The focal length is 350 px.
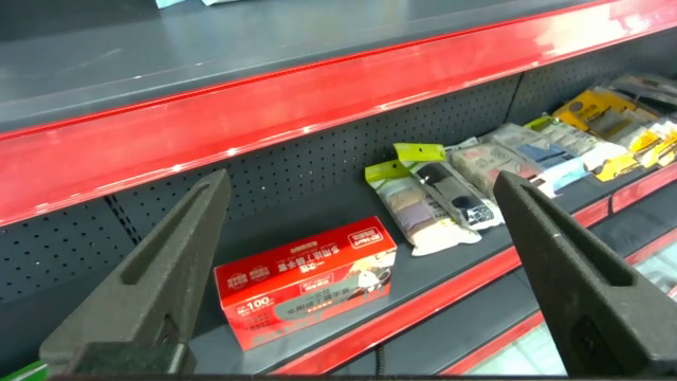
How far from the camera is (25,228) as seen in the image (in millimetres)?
508

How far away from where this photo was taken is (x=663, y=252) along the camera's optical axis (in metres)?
1.222

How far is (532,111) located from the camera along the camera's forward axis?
89.0 cm

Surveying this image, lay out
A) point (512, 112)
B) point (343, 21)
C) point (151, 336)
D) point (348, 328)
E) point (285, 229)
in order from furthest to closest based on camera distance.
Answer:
point (512, 112)
point (285, 229)
point (348, 328)
point (343, 21)
point (151, 336)

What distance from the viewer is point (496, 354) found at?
1.021 m

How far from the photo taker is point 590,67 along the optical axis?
0.891 meters

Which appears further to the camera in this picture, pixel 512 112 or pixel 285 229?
pixel 512 112

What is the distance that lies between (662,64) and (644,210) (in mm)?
483

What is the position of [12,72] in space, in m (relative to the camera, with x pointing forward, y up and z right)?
(0.198, 0.073, -0.191)

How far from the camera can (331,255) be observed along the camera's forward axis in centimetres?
46.6

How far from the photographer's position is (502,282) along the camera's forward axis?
39.76 inches

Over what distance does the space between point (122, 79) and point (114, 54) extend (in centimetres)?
5.1

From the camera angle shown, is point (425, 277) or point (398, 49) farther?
point (425, 277)

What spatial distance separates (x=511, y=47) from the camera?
270 mm

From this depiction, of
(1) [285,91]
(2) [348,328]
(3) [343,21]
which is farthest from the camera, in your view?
(2) [348,328]

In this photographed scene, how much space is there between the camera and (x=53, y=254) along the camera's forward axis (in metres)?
0.550

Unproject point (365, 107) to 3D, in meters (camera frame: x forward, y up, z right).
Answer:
(0.233, 0.061, 0.019)

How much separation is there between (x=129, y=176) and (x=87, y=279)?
53.8 cm

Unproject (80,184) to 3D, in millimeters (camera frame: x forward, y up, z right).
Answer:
(176, 7, -133)

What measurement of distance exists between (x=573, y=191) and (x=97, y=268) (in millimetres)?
944

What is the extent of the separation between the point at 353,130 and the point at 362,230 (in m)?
0.263

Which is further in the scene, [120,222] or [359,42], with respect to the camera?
[120,222]

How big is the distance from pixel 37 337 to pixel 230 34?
57.8 cm
